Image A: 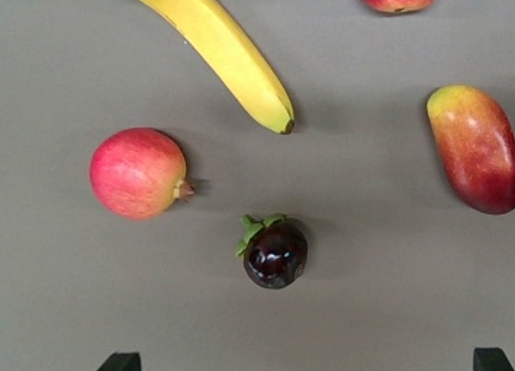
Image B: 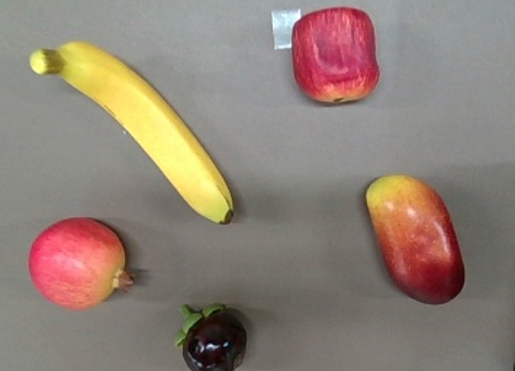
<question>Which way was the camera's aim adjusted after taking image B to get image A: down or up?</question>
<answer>down</answer>
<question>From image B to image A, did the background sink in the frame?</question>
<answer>no</answer>
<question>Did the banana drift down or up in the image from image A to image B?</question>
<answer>down</answer>
